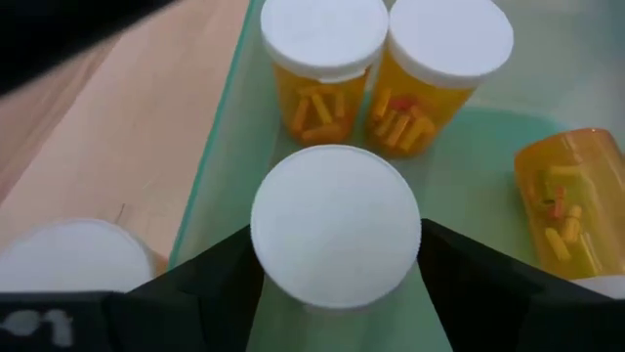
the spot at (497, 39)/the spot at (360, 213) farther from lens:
The spot at (497, 39).
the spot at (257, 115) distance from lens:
18.2 cm.
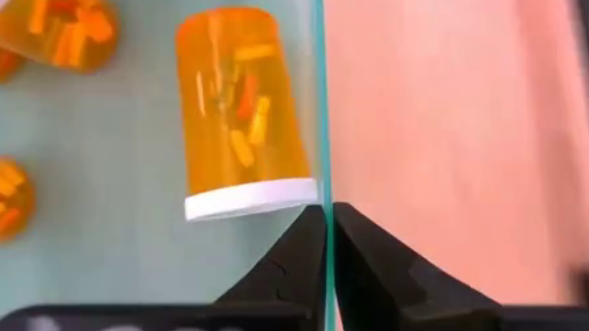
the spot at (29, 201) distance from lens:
18.5 cm.
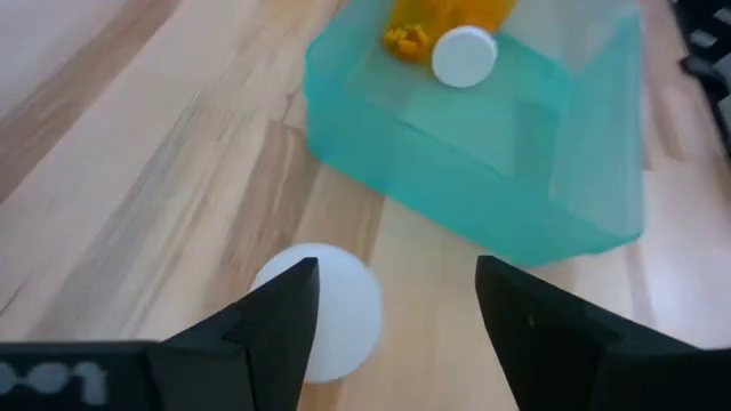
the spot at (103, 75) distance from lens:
21.9 cm.
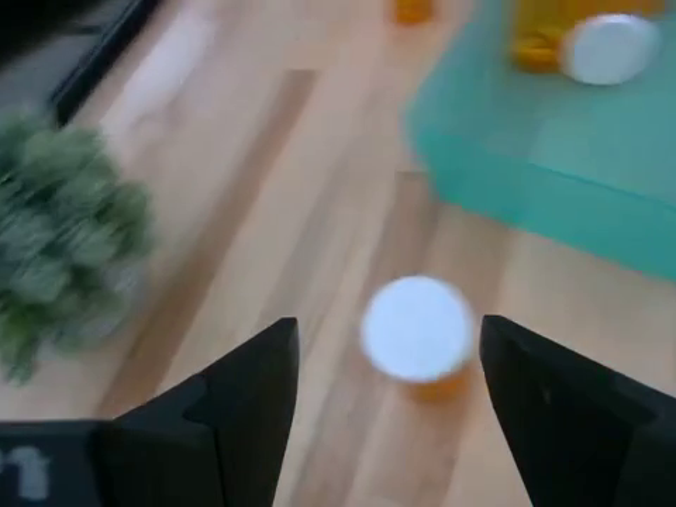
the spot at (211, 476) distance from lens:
5.9 cm.
